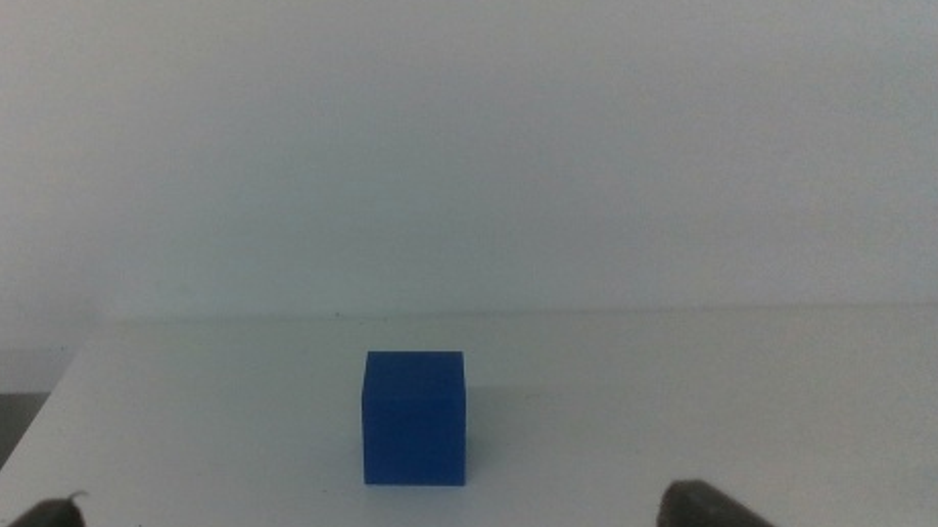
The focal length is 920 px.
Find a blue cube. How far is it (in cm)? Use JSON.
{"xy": [417, 417], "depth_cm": 43.6}
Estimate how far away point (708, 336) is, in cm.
58.9
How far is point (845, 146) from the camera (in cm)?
57.3
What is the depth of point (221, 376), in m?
0.568
